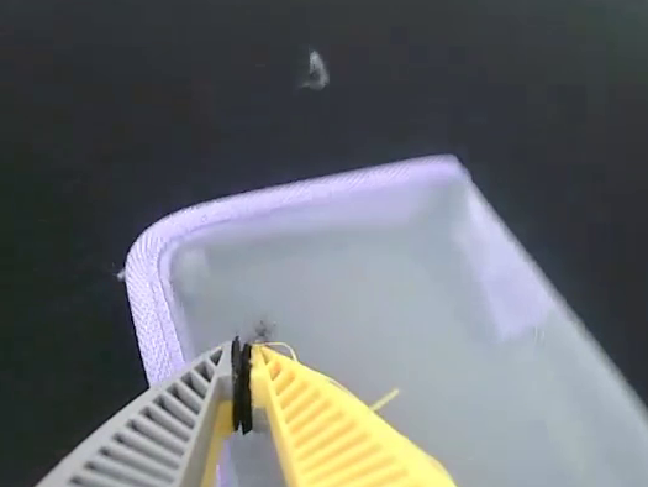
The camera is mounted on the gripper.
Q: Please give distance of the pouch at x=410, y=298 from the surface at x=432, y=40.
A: approximately 0.186 m
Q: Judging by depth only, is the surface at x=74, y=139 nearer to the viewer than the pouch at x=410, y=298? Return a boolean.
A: false
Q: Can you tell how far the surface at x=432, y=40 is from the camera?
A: approximately 0.332 m
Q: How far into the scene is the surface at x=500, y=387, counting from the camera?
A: approximately 0.200 m
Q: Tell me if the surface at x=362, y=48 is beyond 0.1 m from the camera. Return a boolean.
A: true
